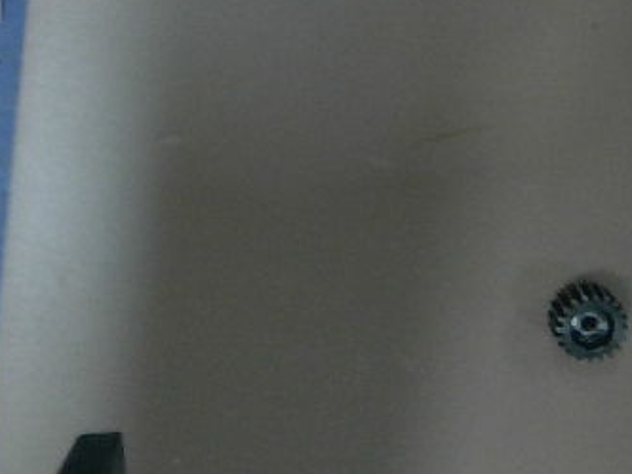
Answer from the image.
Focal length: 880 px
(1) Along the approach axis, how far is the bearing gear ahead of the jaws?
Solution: 10.5 centimeters.
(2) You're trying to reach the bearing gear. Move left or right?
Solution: Right.
